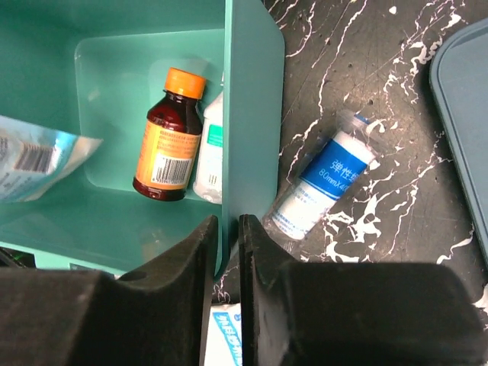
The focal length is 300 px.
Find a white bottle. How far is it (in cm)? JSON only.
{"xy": [207, 186], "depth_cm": 21.5}
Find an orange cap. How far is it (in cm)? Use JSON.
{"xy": [181, 83], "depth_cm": 21.5}
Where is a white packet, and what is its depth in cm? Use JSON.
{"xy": [40, 155], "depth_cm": 19.5}
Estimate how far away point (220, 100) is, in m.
0.20
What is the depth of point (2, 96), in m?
0.23
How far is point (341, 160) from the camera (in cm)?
19.9
